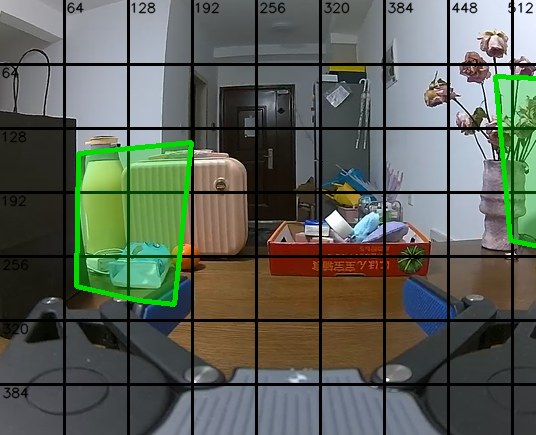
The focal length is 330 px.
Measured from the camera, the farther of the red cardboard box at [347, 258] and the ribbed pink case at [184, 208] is the ribbed pink case.
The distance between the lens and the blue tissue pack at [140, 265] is 0.590m.
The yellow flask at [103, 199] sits 0.779m from the camera.
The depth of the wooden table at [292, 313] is 0.498m.
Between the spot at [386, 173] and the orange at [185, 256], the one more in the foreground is the orange at [185, 256].
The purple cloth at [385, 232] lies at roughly 0.625m from the camera.
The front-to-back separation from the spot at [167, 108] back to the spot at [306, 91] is 1.834m.
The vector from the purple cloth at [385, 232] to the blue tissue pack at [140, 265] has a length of 0.478m.
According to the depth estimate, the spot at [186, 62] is 3.401m from the camera.
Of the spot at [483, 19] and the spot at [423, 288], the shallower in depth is the spot at [423, 288].
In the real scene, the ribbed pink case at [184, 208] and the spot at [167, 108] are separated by 2.574m, point to point.
